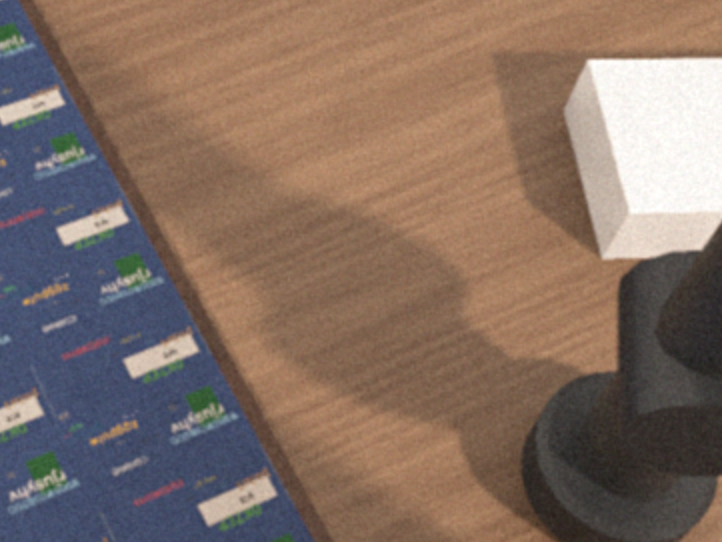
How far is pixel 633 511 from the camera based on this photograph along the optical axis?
0.65 m

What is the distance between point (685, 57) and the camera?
0.84 metres

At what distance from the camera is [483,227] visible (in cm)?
76.0

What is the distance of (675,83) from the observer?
0.77m

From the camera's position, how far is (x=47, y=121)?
150.9 centimetres

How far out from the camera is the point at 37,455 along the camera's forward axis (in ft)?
4.33

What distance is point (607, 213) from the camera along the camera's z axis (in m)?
0.75

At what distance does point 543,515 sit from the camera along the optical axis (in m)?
0.67

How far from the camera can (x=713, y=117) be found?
0.76 meters
